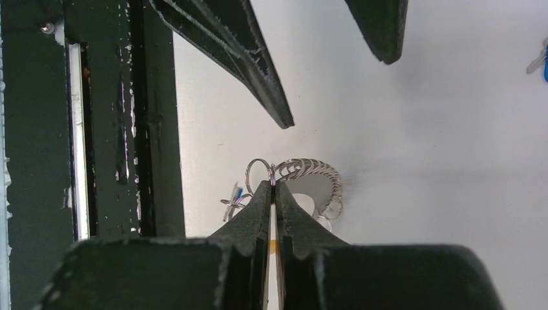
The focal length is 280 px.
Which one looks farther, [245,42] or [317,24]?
[317,24]

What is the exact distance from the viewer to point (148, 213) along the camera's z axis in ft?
0.880

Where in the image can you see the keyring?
(336, 183)

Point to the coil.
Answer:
(310, 169)

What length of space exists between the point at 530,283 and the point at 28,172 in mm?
502

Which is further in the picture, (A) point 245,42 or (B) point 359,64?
(B) point 359,64

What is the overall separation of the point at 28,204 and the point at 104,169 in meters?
0.074

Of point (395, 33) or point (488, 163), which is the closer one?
point (395, 33)

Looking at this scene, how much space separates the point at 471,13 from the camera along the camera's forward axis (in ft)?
0.958

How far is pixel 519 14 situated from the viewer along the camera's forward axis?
0.967 ft

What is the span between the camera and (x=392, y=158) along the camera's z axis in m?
0.279

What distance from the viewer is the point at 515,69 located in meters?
0.291

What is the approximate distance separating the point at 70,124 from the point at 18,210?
92 millimetres

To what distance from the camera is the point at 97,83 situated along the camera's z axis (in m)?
0.266

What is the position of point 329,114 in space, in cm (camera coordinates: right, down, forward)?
(5.3, -4.1, 27.8)

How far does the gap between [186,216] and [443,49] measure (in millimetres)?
312

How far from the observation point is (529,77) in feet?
0.957

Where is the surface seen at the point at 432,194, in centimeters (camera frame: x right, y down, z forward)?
(15.7, 4.0, 27.9)

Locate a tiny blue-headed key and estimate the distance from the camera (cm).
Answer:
(236, 196), 27.0 cm

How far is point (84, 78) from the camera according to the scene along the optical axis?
0.267 metres
